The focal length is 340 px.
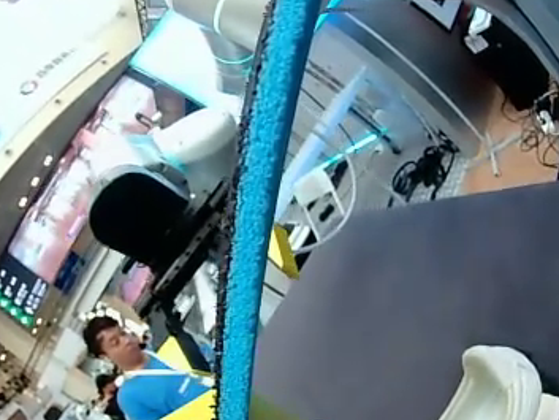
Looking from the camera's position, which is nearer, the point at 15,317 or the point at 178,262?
the point at 178,262

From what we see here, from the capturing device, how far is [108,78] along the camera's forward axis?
5917 mm

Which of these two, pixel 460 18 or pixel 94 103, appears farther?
pixel 94 103

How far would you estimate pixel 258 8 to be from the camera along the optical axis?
1.073 ft

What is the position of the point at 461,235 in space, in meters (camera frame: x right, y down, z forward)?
(0.299, 0.030, 0.490)

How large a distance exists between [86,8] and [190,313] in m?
5.871

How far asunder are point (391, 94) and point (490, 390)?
8.745ft

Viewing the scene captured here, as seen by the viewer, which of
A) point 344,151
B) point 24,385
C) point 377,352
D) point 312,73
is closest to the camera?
point 377,352

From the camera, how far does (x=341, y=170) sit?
169.85 inches

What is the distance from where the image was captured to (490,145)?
177.2 cm

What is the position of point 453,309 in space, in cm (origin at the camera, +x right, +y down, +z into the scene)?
(24.8, 12.7, 40.8)

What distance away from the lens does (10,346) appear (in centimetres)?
538.2

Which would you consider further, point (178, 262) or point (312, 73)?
point (312, 73)

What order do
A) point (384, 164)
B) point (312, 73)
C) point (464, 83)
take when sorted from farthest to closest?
point (312, 73)
point (384, 164)
point (464, 83)

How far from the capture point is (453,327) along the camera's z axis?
1.272 ft

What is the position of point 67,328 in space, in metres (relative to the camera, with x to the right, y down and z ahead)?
(-4.649, 2.508, 5.954)

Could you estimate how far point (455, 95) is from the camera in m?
1.723

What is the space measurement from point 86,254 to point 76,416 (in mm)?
3618

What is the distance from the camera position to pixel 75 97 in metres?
5.330

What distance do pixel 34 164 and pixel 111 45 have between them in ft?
9.565

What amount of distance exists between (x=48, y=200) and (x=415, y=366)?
24.471ft

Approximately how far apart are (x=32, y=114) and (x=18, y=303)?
4.278 meters

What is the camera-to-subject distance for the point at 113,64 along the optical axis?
559.6cm
